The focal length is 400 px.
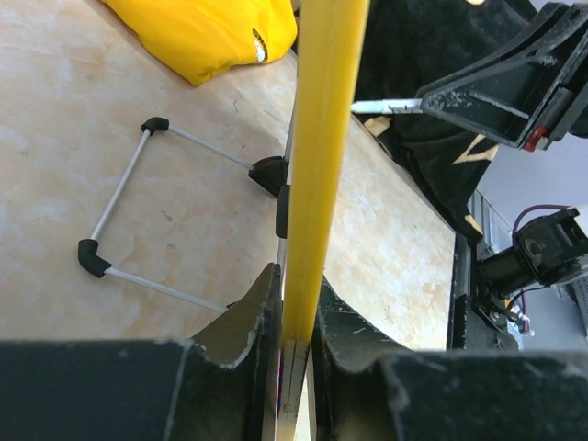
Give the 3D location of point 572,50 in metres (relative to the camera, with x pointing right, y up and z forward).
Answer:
(0.189, 0.115, 0.266)

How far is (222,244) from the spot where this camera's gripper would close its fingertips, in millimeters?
180

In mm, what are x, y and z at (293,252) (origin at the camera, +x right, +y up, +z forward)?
(0, -6, 73)

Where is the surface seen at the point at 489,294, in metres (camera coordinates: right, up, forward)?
(0.288, -0.109, 0.584)

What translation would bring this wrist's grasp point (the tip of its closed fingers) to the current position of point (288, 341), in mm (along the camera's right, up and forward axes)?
(0, -9, -56)

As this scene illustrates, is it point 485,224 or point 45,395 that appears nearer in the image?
point 45,395

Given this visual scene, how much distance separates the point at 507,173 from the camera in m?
0.836

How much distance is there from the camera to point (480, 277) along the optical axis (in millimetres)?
601

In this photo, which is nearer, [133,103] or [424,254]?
[133,103]

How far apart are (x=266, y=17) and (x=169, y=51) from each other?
176 millimetres

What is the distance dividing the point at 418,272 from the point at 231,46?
1.145 feet

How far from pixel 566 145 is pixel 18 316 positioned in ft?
2.962

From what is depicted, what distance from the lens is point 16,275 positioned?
213 millimetres

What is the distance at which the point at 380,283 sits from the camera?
434 mm

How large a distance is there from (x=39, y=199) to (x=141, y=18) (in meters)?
0.231

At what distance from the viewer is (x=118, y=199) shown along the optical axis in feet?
0.920

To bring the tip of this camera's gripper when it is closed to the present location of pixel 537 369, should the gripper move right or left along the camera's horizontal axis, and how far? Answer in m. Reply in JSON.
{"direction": "right", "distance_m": 0.022}

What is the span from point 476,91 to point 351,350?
279 mm

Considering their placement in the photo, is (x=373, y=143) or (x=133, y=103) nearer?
(x=133, y=103)

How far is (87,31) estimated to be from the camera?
1.143 feet

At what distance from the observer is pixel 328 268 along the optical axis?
0.389 m

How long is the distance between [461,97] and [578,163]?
647mm

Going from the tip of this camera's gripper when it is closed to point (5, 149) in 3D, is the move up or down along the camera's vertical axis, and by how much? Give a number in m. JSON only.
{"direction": "up", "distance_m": 0.064}

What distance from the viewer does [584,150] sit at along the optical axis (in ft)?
2.500

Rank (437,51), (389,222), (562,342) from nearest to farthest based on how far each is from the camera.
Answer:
(389,222), (437,51), (562,342)

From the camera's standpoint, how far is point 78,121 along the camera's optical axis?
0.959 feet

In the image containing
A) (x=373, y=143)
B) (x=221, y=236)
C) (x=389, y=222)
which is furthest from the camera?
(x=373, y=143)
